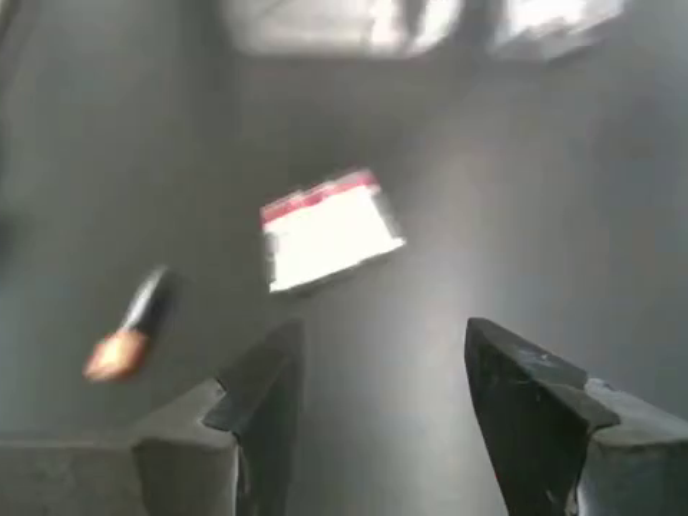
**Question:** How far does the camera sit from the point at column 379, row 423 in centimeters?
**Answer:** 22.4 cm.

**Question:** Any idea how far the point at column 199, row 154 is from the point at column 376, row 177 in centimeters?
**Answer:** 10.4 cm.

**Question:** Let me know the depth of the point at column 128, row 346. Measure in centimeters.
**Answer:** 22.0 cm.

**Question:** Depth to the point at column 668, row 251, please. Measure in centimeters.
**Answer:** 27.5 cm.

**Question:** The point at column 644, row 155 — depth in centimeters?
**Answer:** 29.8 cm.

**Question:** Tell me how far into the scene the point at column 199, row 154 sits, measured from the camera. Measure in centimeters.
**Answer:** 26.9 cm.

